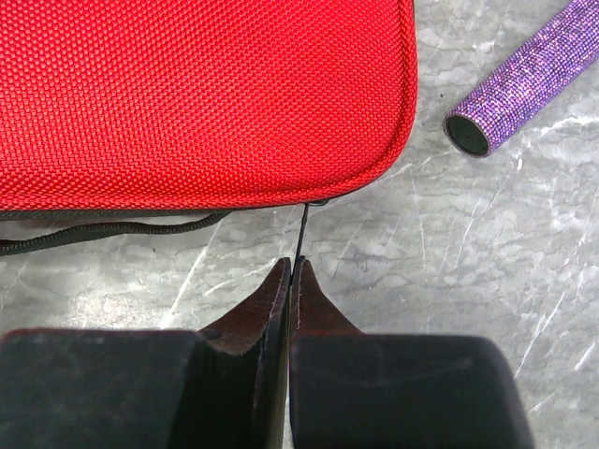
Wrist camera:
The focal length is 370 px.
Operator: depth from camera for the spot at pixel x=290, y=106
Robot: approx. 11.8 cm
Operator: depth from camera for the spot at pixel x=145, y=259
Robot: approx. 20.6 cm
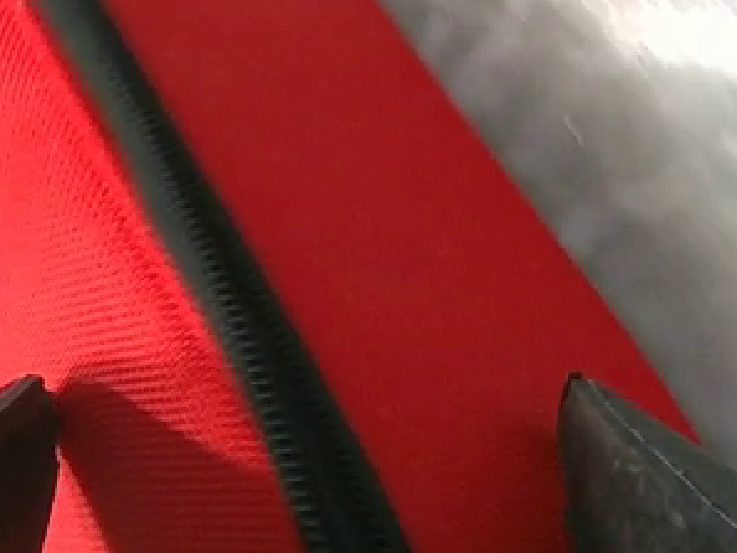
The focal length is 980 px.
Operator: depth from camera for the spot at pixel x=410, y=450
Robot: approx. 12.8 cm
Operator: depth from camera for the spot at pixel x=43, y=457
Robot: approx. 14.0 cm
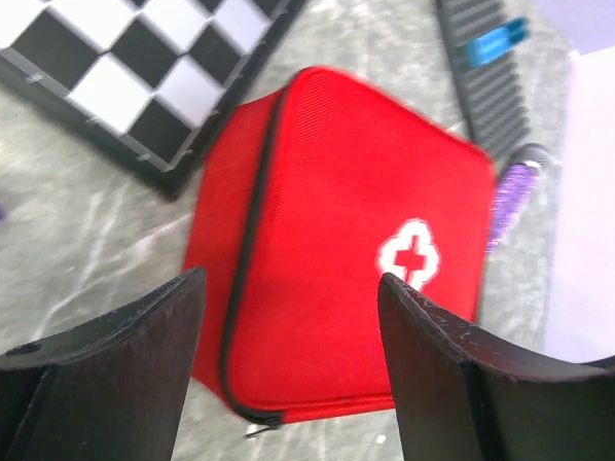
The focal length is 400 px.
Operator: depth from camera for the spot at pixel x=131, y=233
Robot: approx. 27.6 cm
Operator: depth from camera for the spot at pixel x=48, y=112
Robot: approx. 24.3 cm
